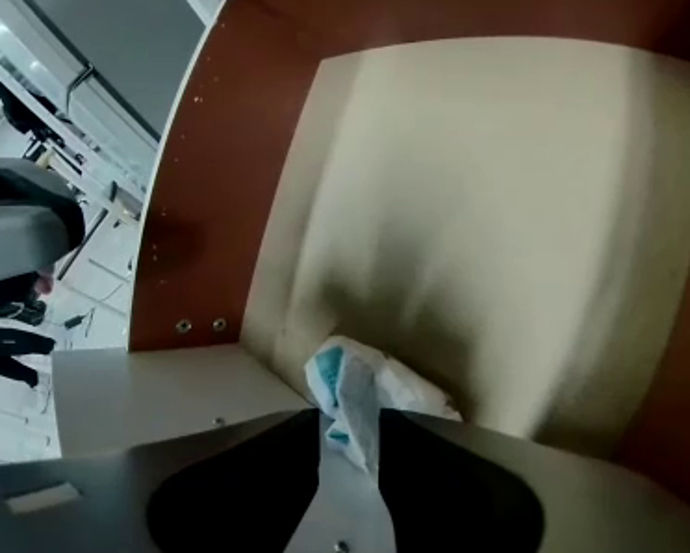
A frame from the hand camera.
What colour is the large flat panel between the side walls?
Cream or pale beige.

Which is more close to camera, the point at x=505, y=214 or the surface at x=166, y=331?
The point at x=505, y=214

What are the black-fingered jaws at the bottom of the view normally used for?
They are used for gripping and picking up objects.

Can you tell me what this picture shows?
A gripper with black fingers holds a crumpled white and teal item inside a box-like space with reddish-brown sides, with a cluttered room visible to the left.

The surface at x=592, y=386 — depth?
About 0.098 m

